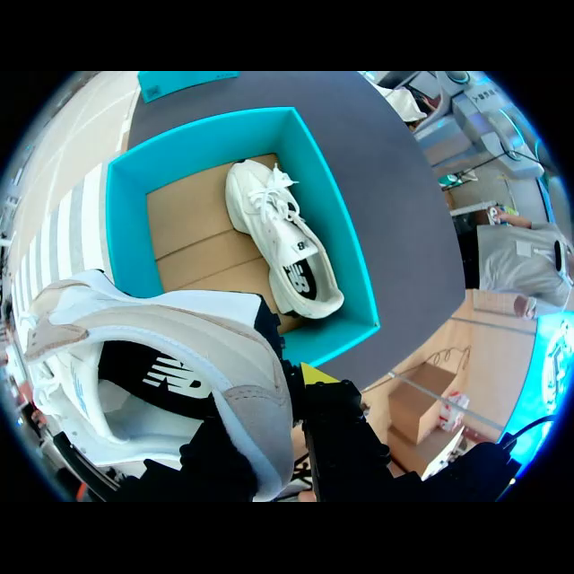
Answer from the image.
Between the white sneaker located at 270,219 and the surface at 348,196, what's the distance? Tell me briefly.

24.1 centimeters or so.

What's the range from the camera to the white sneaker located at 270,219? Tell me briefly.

Approximately 24.0 centimeters.

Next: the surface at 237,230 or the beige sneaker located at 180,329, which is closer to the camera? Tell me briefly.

The beige sneaker located at 180,329 is closest.

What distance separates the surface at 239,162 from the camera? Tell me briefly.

Approximately 25.5 centimeters.

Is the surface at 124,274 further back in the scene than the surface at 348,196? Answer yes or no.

no

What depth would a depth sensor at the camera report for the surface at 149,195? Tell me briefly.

Its depth is about 26.9 centimeters.

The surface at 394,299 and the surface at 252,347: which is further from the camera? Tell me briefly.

That's the surface at 394,299.

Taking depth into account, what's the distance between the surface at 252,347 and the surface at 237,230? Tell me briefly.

Just about 27.9 centimeters.

